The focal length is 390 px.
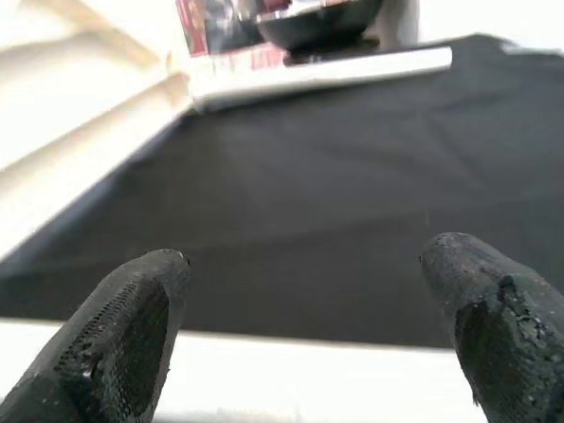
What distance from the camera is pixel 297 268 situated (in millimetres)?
234

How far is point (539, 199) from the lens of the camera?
0.815 feet

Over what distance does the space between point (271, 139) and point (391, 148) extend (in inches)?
5.45

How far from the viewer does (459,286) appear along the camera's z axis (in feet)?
0.268

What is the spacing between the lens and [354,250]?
24.0cm

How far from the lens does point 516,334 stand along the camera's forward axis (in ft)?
0.212

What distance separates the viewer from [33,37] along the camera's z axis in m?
0.299

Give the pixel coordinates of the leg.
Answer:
[258, 375]

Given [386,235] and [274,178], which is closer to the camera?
[386,235]

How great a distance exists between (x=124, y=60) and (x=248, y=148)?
166 mm

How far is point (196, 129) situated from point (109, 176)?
0.471 feet

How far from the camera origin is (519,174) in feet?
0.898

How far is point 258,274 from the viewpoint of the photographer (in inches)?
9.30

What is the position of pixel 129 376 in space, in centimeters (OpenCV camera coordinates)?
(-2.7, 2.9, 6.6)

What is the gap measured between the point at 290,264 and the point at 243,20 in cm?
112.7

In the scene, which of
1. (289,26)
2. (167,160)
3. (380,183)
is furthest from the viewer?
(289,26)

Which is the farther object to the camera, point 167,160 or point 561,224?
point 167,160

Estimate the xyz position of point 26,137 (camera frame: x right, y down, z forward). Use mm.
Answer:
(-191, -55, 283)
